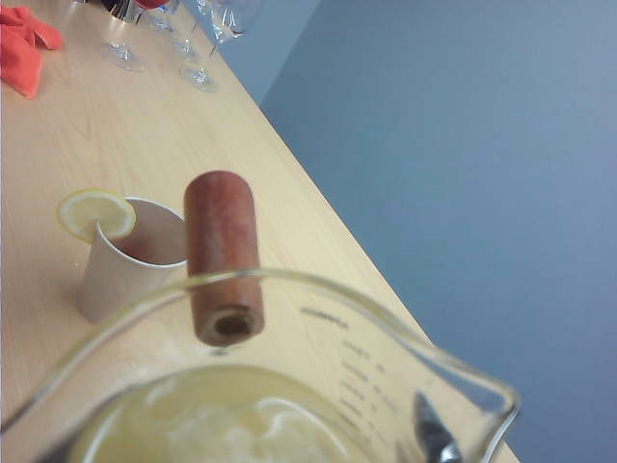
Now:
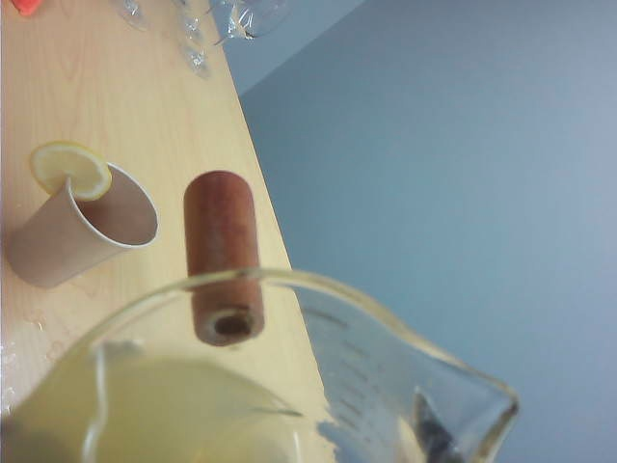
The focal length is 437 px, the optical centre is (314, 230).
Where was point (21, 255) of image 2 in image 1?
[89, 305]
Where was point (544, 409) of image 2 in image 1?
out of view
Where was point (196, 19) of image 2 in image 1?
[186, 40]
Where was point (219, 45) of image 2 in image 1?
[214, 54]
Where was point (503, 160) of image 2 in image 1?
[547, 52]
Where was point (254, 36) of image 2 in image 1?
[241, 32]
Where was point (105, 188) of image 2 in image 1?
[132, 221]
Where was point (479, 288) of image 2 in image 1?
[567, 195]
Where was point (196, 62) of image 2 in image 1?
[200, 80]
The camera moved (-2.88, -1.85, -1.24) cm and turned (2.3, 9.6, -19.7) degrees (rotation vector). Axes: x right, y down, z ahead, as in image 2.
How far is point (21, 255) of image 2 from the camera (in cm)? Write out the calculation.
Same point in image 1: (89, 305)
Lens distortion: small
Without the rotation = (89, 305) rotated by (-2.3, -9.6, 19.7) degrees = (-31, 229)
Parallax in x = -31 - 21 = -52 px
Pixels from centre = -31 - 314 = -345 px
Depth = (focal length * move right - pixels from centre * move ahead) / parallax = (437 * (-2.88) - (-345) * (-1.24)) / (-52) = (-1258.56 - 427.8) / (-52) = -1686.36 / (-52) = 32.4 cm
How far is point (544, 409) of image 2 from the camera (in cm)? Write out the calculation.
Same point in image 1: out of view, so can't triangulate
Depth ≈ 130.1 cm
